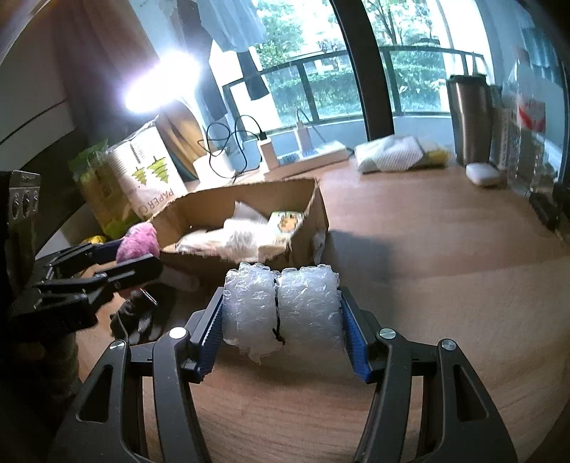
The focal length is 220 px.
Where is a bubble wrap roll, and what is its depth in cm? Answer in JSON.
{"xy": [307, 293], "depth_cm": 9.7}
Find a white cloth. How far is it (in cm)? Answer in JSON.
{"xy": [392, 153], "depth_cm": 32.9}
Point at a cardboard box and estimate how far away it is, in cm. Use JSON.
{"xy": [206, 208], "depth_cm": 34.5}
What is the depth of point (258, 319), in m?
0.094
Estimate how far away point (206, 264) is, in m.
0.199
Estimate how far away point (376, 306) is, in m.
0.172
